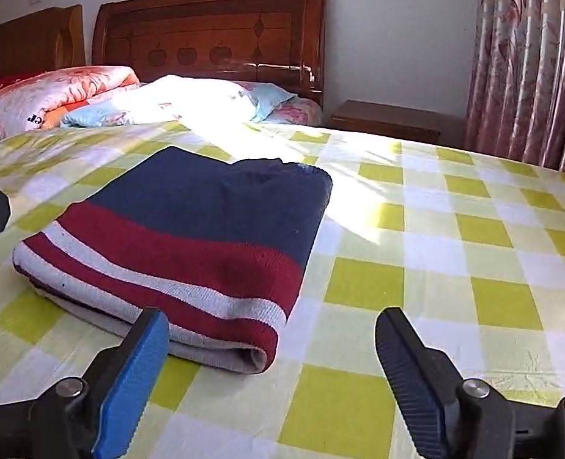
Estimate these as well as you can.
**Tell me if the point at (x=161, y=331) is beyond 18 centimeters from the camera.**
No

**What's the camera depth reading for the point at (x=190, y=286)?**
Approximately 22.1 centimeters

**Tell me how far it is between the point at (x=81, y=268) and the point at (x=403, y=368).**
Approximately 21.6 centimeters

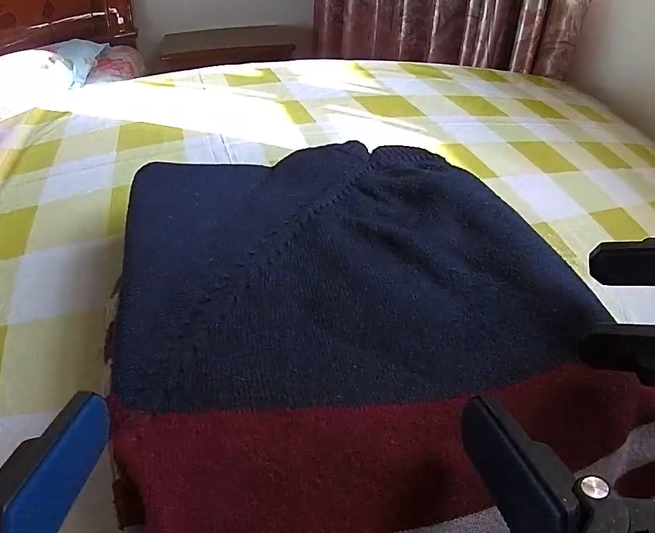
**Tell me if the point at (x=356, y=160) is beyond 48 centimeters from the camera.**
No

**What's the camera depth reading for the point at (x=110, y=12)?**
Approximately 122.2 centimeters

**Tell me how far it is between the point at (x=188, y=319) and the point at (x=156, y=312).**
Approximately 1.2 centimeters

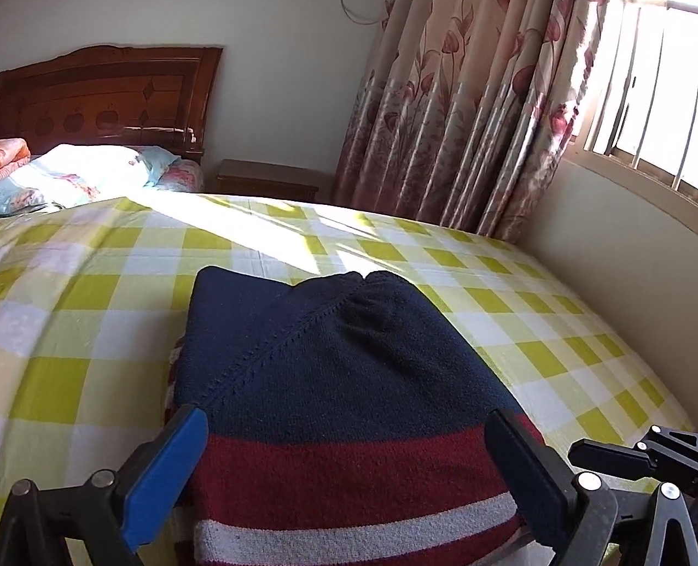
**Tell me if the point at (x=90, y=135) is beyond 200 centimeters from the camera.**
No

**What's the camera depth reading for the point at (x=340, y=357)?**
Approximately 19.8 centimeters

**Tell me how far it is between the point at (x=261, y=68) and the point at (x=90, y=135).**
Approximately 92.4 centimeters

